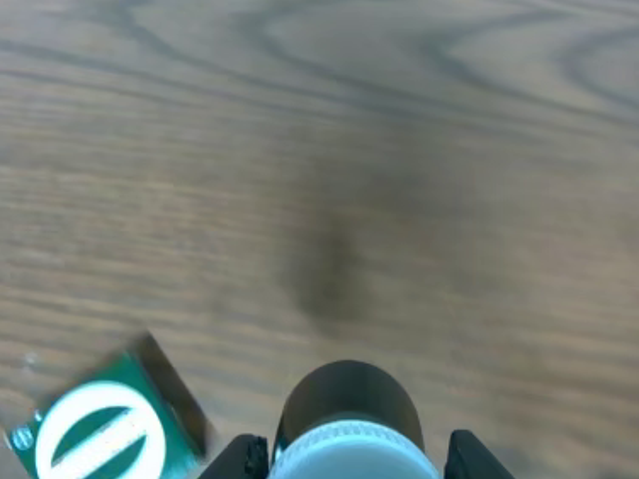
<question>What is the distance between the camera and the surface at (189, 413)?
A: 10.8 inches
B: 22.8 inches
C: 2.5 inches
D: 5.2 inches</question>
<answer>A: 10.8 inches</answer>
<question>What is the distance between the camera and the surface at (136, 43)?
A: 21.6 inches
B: 13.6 inches</question>
<answer>B: 13.6 inches</answer>
<question>What is the distance between the camera and the surface at (507, 97)?
A: 3.9 inches
B: 13.3 inches
C: 2.1 inches
D: 7.2 inches</question>
<answer>B: 13.3 inches</answer>
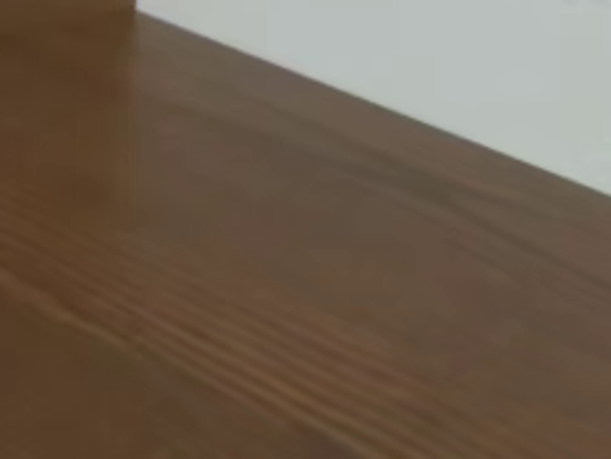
<question>What is the distance between the camera and the surface at (56, 74)?
A: 8.2 inches
B: 25.2 inches
C: 4.7 inches
D: 14.4 inches</question>
<answer>B: 25.2 inches</answer>
<question>What is the distance between the camera and the surface at (295, 121)?
A: 59.1 inches
B: 24.9 inches
C: 38.4 inches</question>
<answer>B: 24.9 inches</answer>
<question>What is the distance between the camera and the surface at (441, 6)?
A: 12.6 inches
B: 24.7 inches</question>
<answer>B: 24.7 inches</answer>
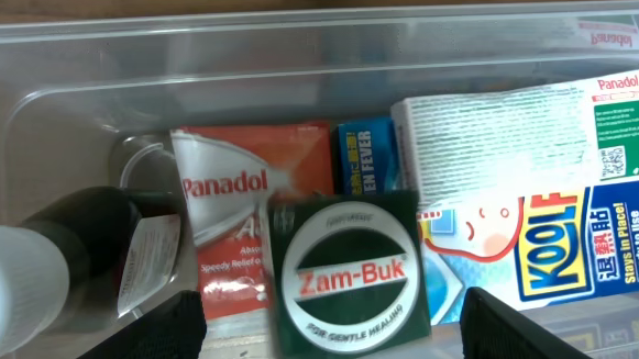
<question>What is the distance between the camera and the surface at (80, 112)?
A: 21.6 inches
B: 10.9 inches
C: 5.5 inches</question>
<answer>C: 5.5 inches</answer>
<question>What is the distance between the camera and the surface at (484, 323)?
A: 3.0 inches
B: 6.2 inches
C: 0.7 inches
D: 1.4 inches</question>
<answer>A: 3.0 inches</answer>
<question>What is the distance between the camera and the surface at (74, 137)?
A: 5.8 inches
B: 3.4 inches
C: 9.9 inches</question>
<answer>A: 5.8 inches</answer>
